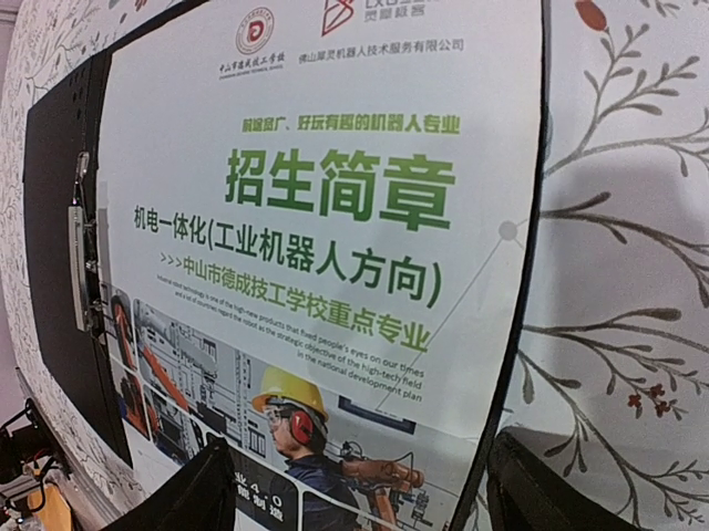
What's the depth to the colourful brochure sheet at pixel (332, 221)?
10.6 centimetres
What's the depth to the point at (635, 145)?
6.7 centimetres
What's the depth to the point at (268, 320)?
12.3 centimetres
What's the depth to the point at (140, 179)?
15.6 centimetres
What's the depth to the point at (238, 358)?
13.5 centimetres
What's the depth to the point at (643, 126)?
6.6 centimetres
